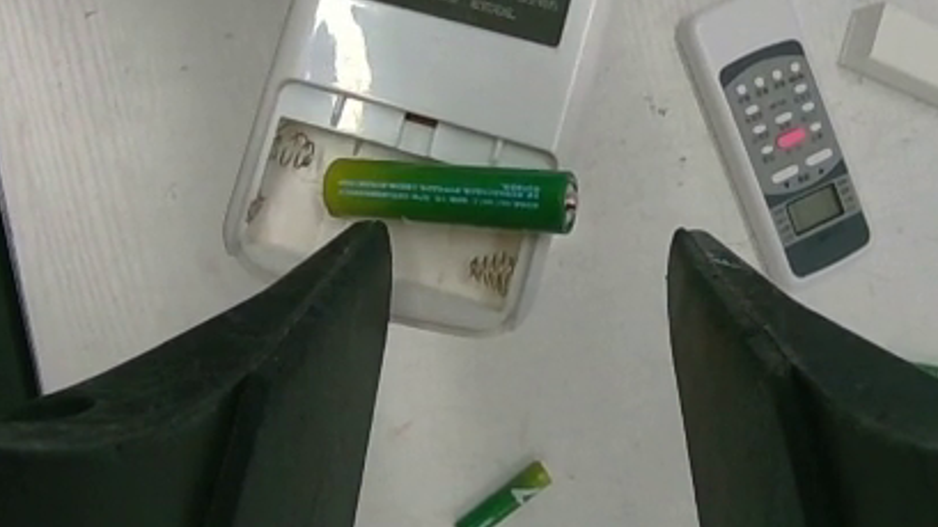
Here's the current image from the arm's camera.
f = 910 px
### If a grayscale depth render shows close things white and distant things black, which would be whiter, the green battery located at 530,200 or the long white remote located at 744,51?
The green battery

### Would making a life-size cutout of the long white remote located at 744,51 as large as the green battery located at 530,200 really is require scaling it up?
No

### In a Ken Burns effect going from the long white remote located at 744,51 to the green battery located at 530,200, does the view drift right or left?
Left

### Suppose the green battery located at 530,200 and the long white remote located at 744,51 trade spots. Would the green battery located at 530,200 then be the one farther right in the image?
Yes

